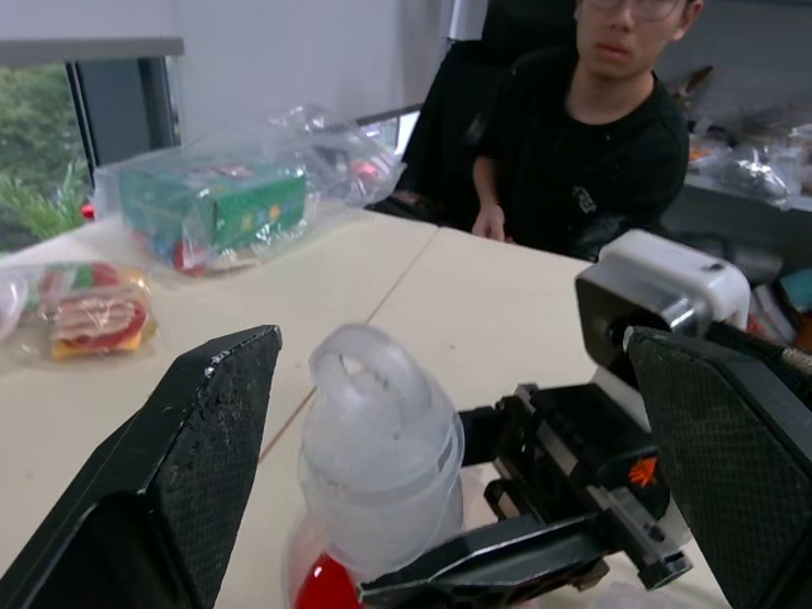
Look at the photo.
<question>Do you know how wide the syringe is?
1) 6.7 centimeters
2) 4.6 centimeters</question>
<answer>2</answer>
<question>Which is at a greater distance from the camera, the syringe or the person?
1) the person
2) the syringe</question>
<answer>1</answer>
